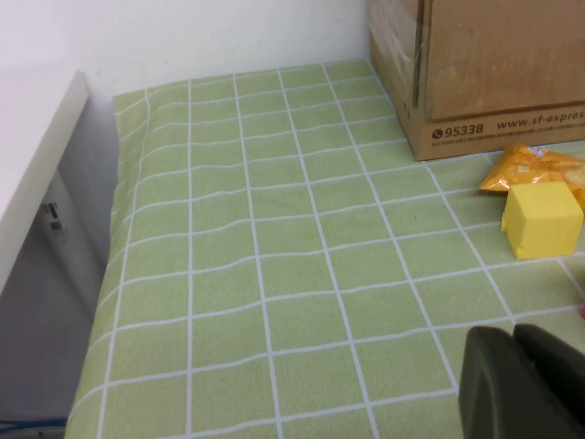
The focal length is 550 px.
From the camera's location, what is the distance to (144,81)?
0.60m

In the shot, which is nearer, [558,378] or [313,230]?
[558,378]

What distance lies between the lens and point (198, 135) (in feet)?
1.66

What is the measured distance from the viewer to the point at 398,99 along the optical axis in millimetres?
486

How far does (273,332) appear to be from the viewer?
32.8cm

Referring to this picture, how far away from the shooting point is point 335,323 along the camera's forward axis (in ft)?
1.08

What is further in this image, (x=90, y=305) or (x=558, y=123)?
(x=90, y=305)

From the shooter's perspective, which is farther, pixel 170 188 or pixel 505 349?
pixel 170 188

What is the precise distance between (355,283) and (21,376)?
2.421ft

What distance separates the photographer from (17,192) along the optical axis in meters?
0.44

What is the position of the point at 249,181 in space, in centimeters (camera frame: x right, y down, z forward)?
(-3.1, -3.7, 44.5)

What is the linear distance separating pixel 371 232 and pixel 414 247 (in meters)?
0.03

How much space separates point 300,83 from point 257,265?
26.2 cm

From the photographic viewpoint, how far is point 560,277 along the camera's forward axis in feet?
1.12

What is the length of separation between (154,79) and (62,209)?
17.8 centimetres

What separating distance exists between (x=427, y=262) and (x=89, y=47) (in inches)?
16.60

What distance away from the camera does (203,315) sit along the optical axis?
0.34 metres

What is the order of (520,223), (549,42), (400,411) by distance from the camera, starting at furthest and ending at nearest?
1. (549,42)
2. (520,223)
3. (400,411)

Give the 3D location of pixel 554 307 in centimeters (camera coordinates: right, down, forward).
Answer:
(15.5, 4.7, 32.6)

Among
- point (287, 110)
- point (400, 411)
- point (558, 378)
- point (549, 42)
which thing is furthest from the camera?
point (287, 110)

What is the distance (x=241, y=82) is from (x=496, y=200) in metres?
0.30

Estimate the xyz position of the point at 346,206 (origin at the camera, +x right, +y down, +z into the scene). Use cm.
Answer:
(4.3, -1.5, 41.1)

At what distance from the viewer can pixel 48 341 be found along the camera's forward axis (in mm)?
831
